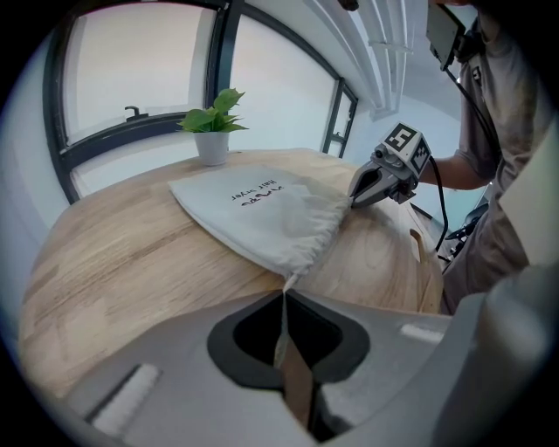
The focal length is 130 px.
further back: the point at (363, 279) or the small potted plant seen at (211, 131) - The small potted plant seen at (211, 131)
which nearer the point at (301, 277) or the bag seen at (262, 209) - The point at (301, 277)
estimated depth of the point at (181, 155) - 638 mm
